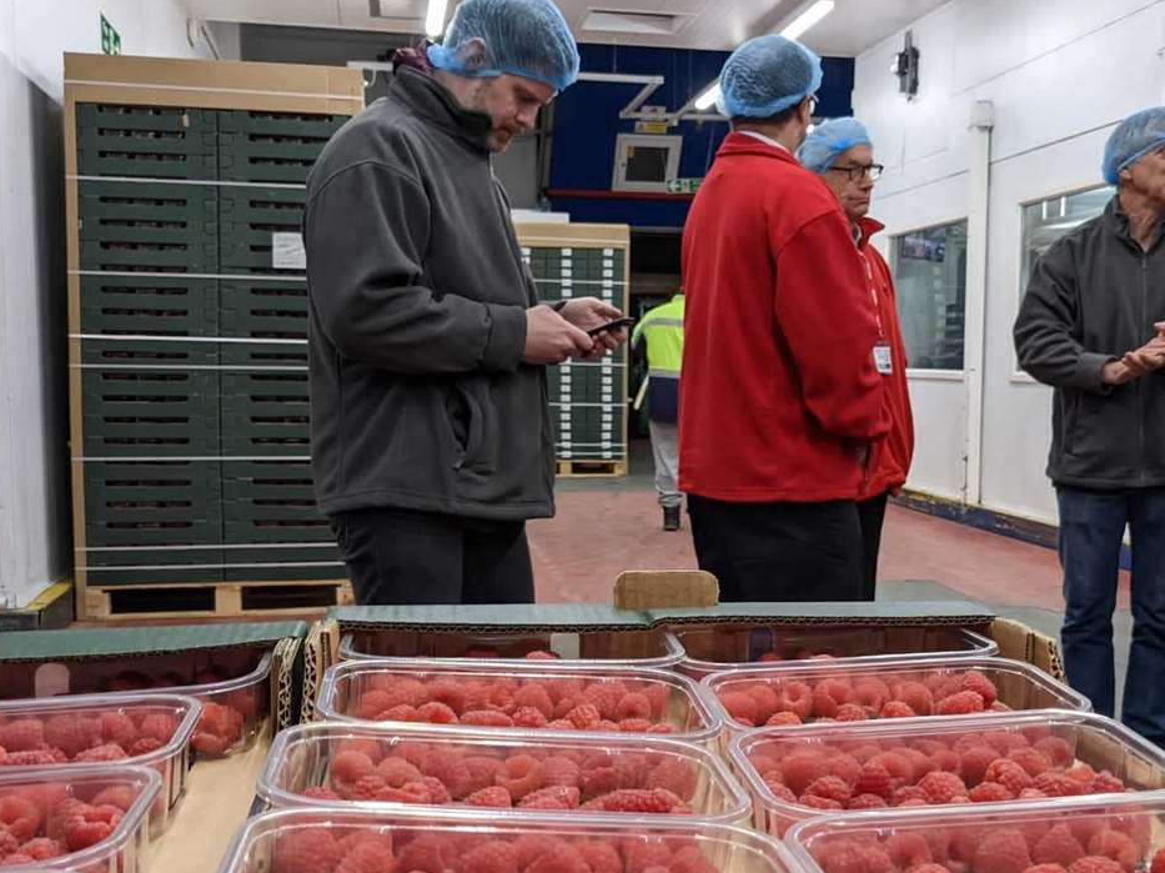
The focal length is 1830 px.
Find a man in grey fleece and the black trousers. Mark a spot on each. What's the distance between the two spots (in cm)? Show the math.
Man in grey fleece: pixel (1133, 400), depth ≈ 477.6 cm
Black trousers: pixel (435, 558), depth ≈ 343.4 cm
Gap across the image ≈ 166.8 cm
Depth gap = 477.6 − 343.4 = 134.2 cm
Distance = √(gap across the image² + depth gap²) = √(166.8² + 134.2²) = 214.1 cm
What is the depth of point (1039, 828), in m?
2.450
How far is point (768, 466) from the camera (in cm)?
380.9
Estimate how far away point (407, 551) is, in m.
3.406
